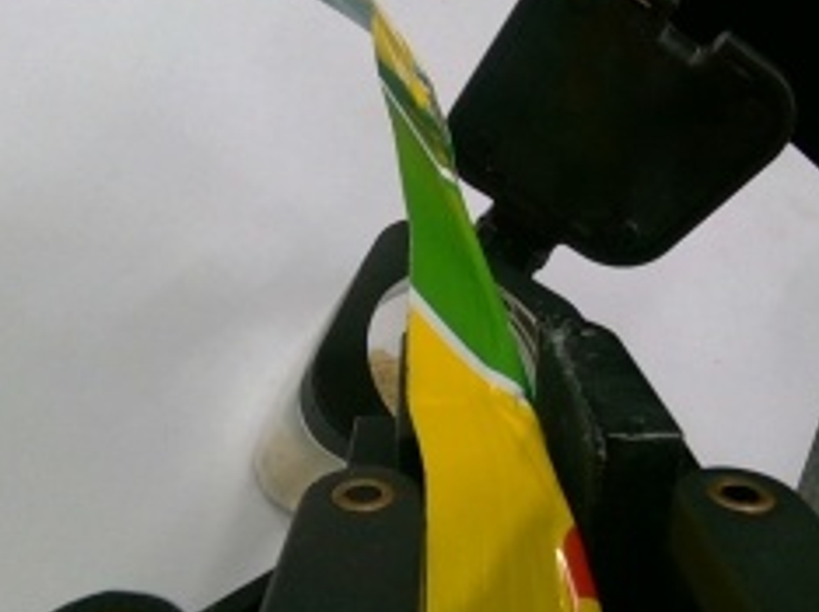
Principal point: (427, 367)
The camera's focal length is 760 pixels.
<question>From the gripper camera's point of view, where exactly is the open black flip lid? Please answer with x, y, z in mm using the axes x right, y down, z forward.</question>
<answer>(49, -64, 191)</answer>
